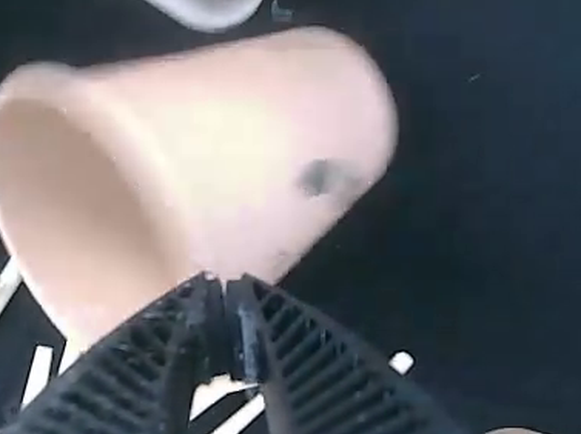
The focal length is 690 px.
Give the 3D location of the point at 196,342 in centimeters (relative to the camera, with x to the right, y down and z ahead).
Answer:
(-1.6, 2.1, 11.6)

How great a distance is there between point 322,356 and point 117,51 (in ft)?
0.48

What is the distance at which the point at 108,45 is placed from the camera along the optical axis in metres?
0.22

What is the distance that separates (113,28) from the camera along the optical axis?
219 mm

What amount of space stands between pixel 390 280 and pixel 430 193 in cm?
3.3

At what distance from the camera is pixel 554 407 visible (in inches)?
9.40

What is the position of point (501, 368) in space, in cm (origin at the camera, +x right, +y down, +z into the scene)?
(7.2, 5.2, 23.6)

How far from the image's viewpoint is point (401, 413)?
9.5 cm

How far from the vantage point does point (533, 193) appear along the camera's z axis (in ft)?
0.79

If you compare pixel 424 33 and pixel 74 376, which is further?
pixel 424 33

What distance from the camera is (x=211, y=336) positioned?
122 mm

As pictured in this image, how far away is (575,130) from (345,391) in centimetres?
18.2

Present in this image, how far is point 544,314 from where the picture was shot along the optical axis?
0.787 ft

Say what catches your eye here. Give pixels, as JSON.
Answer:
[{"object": "paper cup", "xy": [194, 168]}]

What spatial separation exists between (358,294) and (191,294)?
0.11 meters

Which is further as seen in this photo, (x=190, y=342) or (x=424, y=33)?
(x=424, y=33)

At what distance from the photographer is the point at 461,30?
24.0 centimetres

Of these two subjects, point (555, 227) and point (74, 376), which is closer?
point (74, 376)
